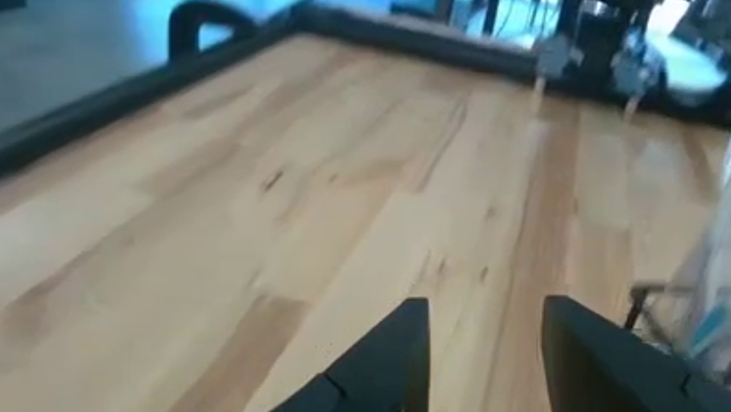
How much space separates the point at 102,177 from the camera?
41.9 cm

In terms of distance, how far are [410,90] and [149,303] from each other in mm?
395

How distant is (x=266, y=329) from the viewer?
308mm

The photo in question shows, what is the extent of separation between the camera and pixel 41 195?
1.284 ft

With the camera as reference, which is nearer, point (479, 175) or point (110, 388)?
point (110, 388)

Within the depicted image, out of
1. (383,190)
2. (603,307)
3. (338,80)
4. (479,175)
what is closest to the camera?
(603,307)

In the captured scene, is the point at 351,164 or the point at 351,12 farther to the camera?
the point at 351,12

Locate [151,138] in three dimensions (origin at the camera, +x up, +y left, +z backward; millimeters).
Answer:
(51, 160, -475)

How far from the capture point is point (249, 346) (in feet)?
0.972

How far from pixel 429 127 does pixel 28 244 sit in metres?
0.332

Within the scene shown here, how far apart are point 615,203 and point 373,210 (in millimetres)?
200

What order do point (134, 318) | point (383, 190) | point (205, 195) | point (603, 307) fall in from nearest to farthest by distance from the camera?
point (134, 318), point (603, 307), point (205, 195), point (383, 190)

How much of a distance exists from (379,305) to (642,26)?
48.7 cm

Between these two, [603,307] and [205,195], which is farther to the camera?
[205,195]

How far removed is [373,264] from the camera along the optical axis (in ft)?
1.189

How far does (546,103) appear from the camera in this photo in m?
0.651

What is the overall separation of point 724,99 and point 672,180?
20.9 cm

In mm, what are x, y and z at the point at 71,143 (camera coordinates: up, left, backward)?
(44, 207, -453)

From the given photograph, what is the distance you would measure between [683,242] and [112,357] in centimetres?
37.9

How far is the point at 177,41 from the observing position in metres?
0.686

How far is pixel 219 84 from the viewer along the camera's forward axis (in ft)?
1.926

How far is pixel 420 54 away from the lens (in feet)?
2.429

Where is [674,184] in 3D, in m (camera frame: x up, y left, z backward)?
(0.019, -0.274, -0.503)
